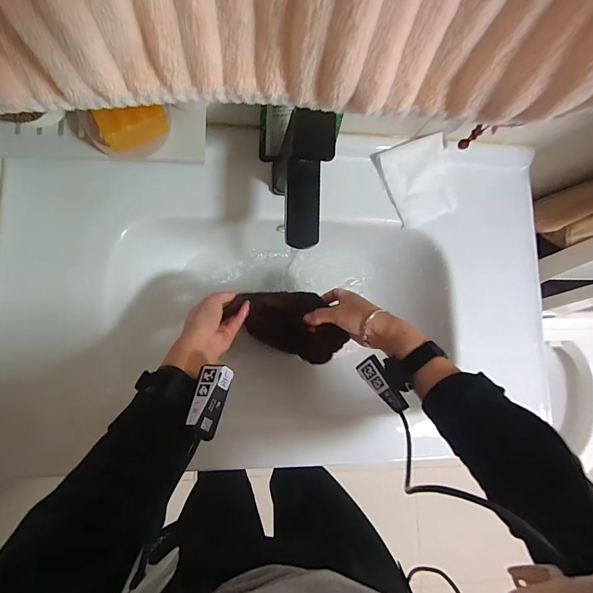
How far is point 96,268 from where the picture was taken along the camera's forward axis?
1.535ft

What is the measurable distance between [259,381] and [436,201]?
15.98 inches

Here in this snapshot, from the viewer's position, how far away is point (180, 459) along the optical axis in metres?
0.321

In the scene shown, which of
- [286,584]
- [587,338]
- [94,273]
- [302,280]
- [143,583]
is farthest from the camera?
[587,338]

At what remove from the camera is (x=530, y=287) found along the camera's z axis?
57.7 cm

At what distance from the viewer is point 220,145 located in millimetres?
506

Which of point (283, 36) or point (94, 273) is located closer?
point (283, 36)

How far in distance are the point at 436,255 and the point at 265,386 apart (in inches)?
13.73

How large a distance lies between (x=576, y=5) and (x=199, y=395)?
0.351m

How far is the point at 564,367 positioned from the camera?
3.631 ft

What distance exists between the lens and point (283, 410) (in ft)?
1.936

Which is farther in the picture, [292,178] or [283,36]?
[292,178]

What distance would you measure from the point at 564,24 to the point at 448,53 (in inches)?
1.40

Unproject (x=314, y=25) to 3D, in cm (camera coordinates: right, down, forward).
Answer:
(0.6, -9.7, 12.4)

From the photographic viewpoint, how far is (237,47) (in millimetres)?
142

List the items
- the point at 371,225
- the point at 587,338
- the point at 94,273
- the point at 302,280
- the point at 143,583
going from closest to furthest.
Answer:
the point at 143,583 < the point at 94,273 < the point at 371,225 < the point at 302,280 < the point at 587,338

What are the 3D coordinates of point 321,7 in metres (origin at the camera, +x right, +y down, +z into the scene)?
(0.008, -0.098, 0.118)

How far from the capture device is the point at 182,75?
149mm

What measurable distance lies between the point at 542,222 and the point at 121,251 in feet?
2.546

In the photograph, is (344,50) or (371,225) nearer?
(344,50)

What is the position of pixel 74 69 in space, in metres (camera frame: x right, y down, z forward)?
(-0.089, -0.091, 0.132)

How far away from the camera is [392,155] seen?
1.773ft

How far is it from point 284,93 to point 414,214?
44.8 centimetres
